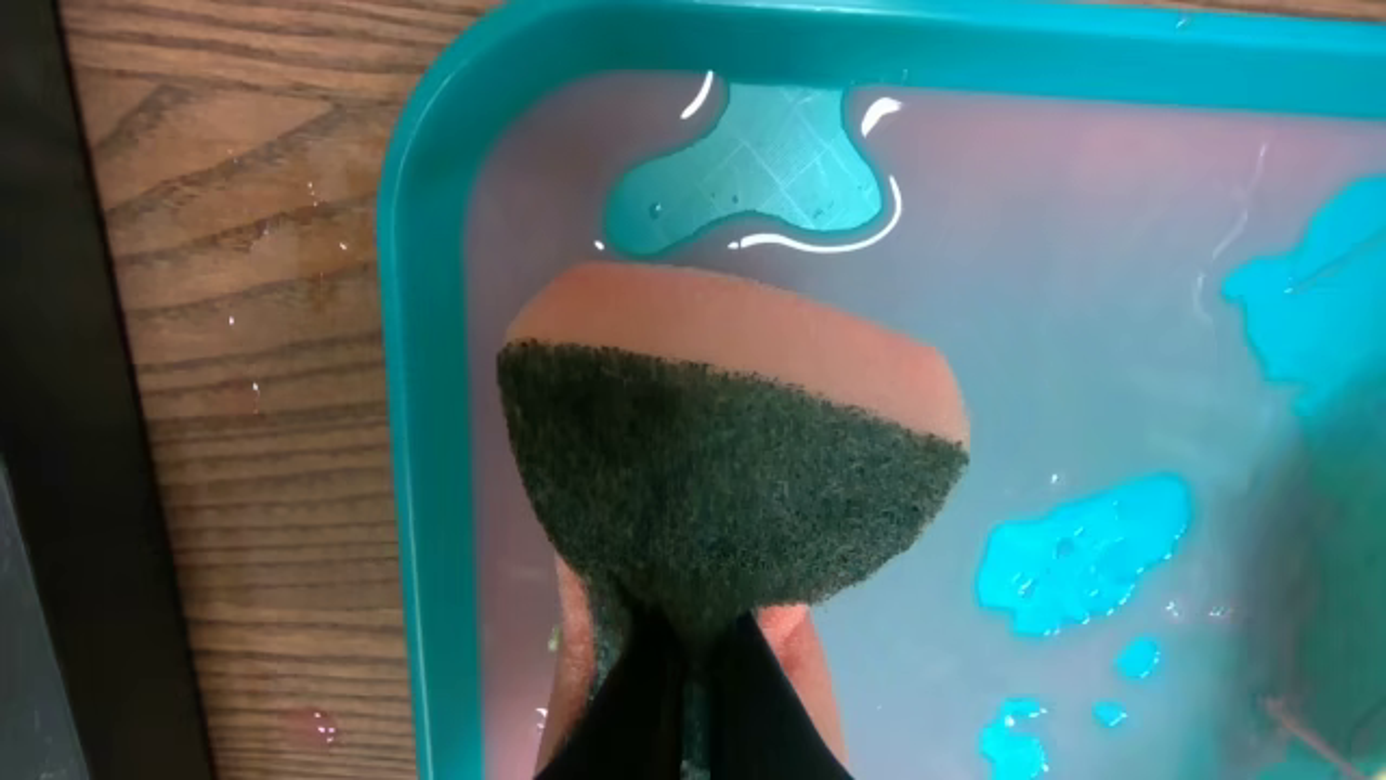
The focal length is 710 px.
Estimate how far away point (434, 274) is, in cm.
14.6
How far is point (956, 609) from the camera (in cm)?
18.7
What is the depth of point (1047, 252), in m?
0.160
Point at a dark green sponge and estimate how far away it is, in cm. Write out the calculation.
Position in the image: (728, 490)
Endpoints: (515, 450), (892, 557)
Apparent span = sqrt((892 - 515)^2 + (557 - 450)^2) = 392 px
Real span: about 4.8 cm
Distance = focal length * real span / apparent span = 710 * 4.8 / 392 = 8.7 cm
